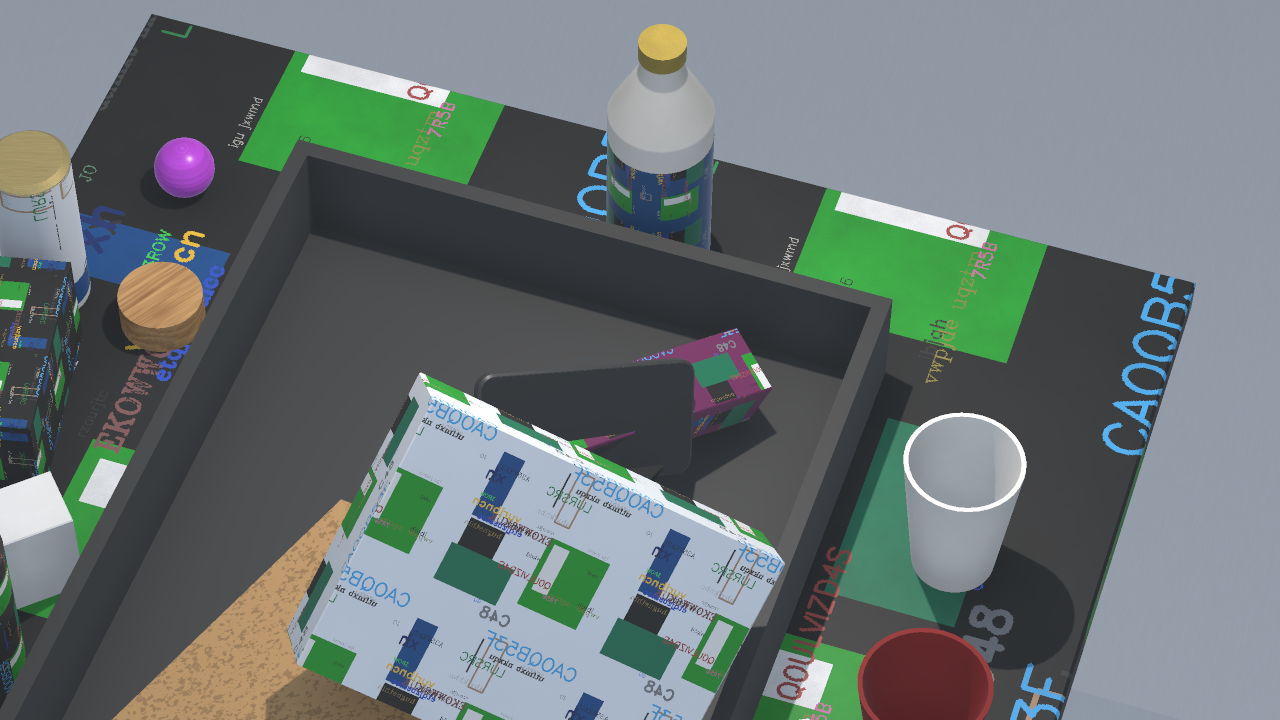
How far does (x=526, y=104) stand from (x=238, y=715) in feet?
4.282

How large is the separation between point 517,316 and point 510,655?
1.260ft

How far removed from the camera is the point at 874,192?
11.215ft

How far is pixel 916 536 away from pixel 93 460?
1.706 feet

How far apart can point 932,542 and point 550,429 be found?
0.788 feet

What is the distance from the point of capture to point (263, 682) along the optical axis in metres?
2.268

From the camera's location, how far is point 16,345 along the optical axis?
242.8 centimetres

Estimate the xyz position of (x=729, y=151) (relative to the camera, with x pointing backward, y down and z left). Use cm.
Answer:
(-344.5, -18.3, -7.9)

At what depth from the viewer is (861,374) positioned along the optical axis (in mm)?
2420

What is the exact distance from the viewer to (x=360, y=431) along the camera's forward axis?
8.133 ft

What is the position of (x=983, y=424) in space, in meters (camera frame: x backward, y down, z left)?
(-2.369, 0.039, -0.207)

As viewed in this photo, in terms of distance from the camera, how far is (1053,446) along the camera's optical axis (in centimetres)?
248.1

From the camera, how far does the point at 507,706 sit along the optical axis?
7.259 feet

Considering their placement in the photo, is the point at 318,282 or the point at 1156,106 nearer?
the point at 318,282

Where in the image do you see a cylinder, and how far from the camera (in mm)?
(161,306), 2511 mm

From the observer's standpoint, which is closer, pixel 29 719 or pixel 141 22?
pixel 29 719

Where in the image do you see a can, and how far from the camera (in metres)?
(41, 204), 2.440 metres

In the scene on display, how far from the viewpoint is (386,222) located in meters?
2.551

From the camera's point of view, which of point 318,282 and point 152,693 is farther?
point 318,282
